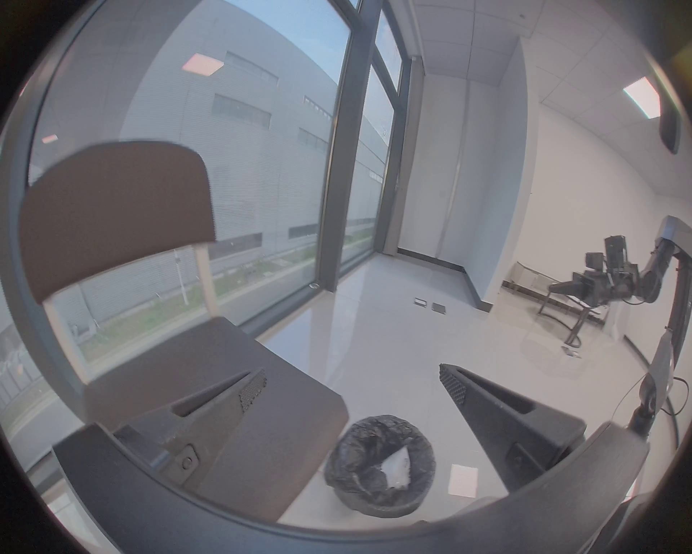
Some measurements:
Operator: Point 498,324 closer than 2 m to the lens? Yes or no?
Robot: Yes
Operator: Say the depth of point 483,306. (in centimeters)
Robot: 147.8 cm, roughly.
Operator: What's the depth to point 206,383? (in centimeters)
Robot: Roughly 23.8 cm from the viewpoint.
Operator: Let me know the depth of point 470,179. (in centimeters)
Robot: Looks like 191.2 cm.
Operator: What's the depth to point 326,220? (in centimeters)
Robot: It's about 126.2 cm away.
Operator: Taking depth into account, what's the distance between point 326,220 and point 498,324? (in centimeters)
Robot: Just about 163.2 cm.
